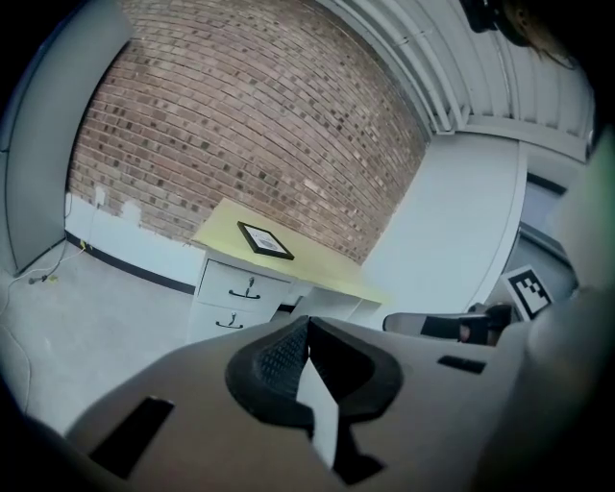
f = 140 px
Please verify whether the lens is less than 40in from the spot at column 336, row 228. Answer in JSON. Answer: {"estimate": false}
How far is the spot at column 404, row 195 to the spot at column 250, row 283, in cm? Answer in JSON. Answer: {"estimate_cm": 174.8}
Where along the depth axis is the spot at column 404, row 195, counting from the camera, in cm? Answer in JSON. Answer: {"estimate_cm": 141.5}
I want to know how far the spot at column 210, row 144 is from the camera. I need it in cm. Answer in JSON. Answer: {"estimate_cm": 63.3}
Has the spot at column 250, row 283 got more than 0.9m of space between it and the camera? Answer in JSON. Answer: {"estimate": false}
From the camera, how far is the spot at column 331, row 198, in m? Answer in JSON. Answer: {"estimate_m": 1.085}
